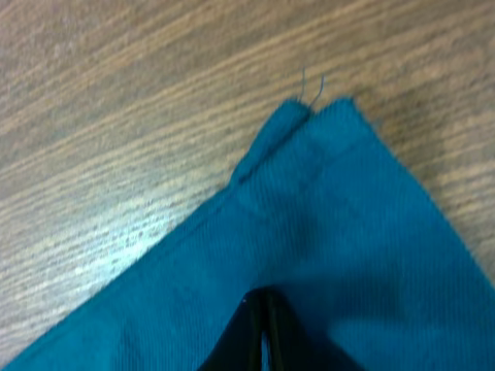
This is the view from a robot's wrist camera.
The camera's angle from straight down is 24°.
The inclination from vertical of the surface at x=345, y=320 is 86°.
